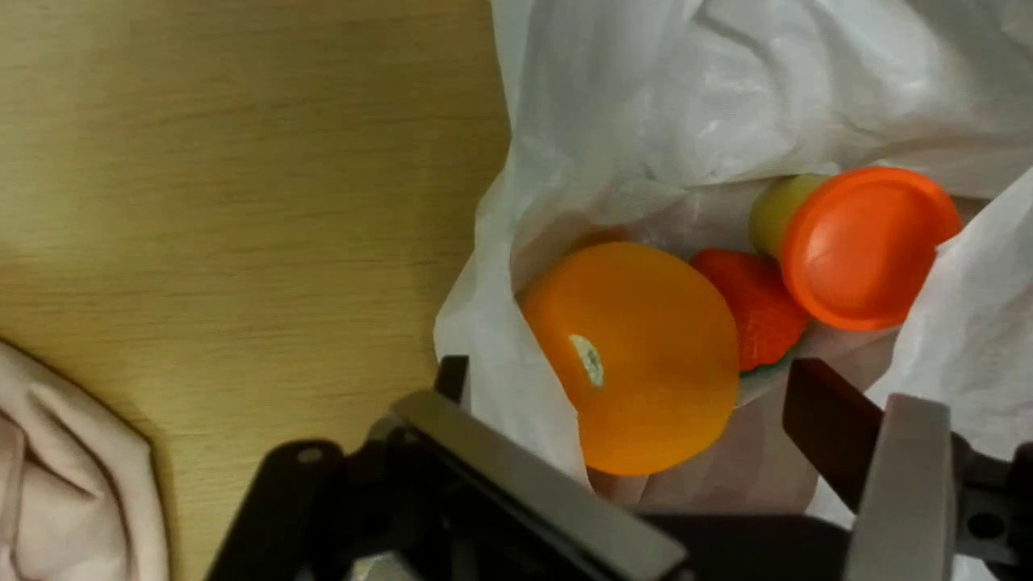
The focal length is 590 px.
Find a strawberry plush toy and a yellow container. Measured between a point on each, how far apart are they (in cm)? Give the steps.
Strawberry plush toy: pixel (751, 306), depth ≈ 20.9 cm
Yellow container: pixel (863, 247), depth ≈ 18.5 cm
Offset in the image plane ≈ 3.2 cm
Depth offset = 20.9 − 18.5 = 2.4 cm
Total distance = √(offset in the image plane² + depth offset²) = √(3.2² + 2.4²) = 4.0 cm
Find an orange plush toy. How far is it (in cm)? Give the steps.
Pixel: (646, 354)
Edges: (598, 244), (687, 459)
Size in the image = √((687 − 598)² + (459 − 244)²) = 233 px
Physical size ≈ 7.6 cm
Distance from the camera = focal length × physical size ÷ size in the image = 590 × 7.6 ÷ 233 = 19.2 cm
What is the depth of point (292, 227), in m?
0.241
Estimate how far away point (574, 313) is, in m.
0.190
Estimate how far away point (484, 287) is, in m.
0.197
